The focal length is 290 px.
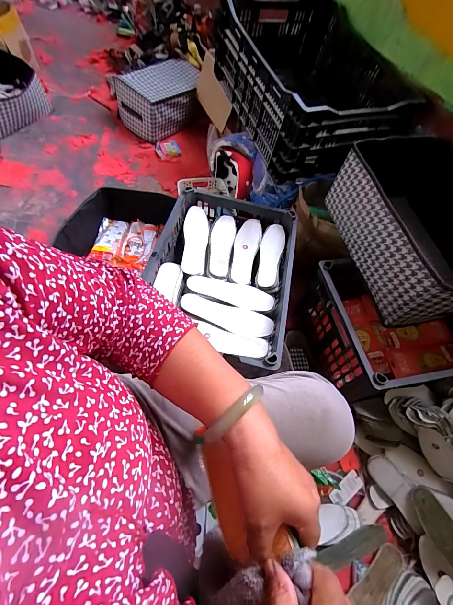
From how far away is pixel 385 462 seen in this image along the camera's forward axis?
721 millimetres

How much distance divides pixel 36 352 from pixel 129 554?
0.498ft

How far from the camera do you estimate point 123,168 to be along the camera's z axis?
133.1cm

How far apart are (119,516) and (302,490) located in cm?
14.5

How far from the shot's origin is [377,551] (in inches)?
26.38

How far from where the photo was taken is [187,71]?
1.34 m

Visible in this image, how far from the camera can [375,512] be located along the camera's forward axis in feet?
2.31

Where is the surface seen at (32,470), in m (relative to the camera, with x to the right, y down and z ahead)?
(-0.105, 0.091, 0.157)

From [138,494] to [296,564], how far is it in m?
0.14

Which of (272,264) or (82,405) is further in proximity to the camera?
(272,264)

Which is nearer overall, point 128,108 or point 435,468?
point 435,468

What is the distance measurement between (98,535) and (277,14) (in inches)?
56.09

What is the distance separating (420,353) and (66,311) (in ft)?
3.10

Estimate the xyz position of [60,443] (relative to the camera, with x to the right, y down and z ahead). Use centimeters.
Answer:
(-10.4, 8.9, 18.2)

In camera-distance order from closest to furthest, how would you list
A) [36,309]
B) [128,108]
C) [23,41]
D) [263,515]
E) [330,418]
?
[36,309] → [263,515] → [330,418] → [128,108] → [23,41]

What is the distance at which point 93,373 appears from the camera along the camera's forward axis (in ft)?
0.78

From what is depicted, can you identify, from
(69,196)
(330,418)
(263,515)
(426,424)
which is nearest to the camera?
(263,515)

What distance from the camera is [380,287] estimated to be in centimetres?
67.4

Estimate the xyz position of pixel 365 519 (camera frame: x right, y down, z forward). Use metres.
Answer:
(0.334, 0.522, 0.698)

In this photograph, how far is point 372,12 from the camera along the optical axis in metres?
0.85

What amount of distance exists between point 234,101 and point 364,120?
46.7 centimetres

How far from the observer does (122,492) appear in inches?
8.16

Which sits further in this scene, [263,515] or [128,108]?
[128,108]
